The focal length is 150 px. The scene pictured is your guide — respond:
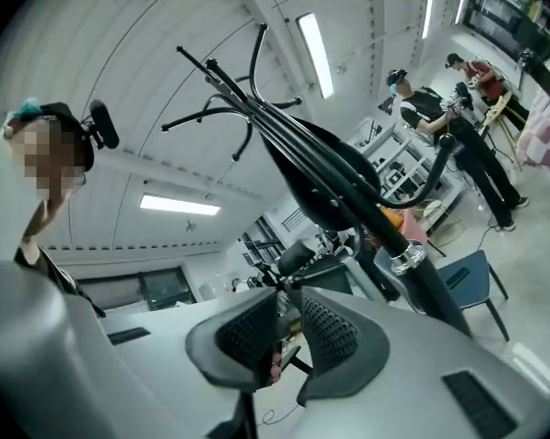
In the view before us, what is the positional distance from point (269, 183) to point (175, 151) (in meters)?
2.10

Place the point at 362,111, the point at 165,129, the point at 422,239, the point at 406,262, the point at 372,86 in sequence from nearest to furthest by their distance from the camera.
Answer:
the point at 406,262, the point at 165,129, the point at 422,239, the point at 372,86, the point at 362,111

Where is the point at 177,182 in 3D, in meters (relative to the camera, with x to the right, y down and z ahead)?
(-1.220, -0.451, 1.683)

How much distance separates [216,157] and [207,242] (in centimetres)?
253.1

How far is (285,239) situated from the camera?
627.9cm

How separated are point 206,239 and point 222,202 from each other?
134.3cm

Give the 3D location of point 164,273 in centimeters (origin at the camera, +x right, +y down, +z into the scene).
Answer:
(-243.0, 117.0, 280.5)

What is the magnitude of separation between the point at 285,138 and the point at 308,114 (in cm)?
243.0

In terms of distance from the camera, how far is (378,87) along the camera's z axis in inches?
80.07

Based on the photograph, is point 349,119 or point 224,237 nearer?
point 349,119

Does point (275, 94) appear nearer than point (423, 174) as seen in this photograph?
Yes

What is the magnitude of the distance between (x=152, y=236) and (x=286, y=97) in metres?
3.17

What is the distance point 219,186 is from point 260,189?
1131mm

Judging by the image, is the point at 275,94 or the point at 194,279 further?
the point at 194,279

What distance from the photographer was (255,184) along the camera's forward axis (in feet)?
10.03

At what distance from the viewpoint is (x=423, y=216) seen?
4.902ft

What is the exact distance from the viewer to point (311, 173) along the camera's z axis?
203mm

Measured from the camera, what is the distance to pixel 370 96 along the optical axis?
2388mm

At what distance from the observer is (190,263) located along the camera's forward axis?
3.15 m

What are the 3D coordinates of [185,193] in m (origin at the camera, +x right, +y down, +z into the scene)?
(-1.387, -0.394, 2.138)

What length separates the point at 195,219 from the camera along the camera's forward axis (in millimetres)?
2784

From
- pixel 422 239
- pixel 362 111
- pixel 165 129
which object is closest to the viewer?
pixel 165 129

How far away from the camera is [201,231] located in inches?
127.82
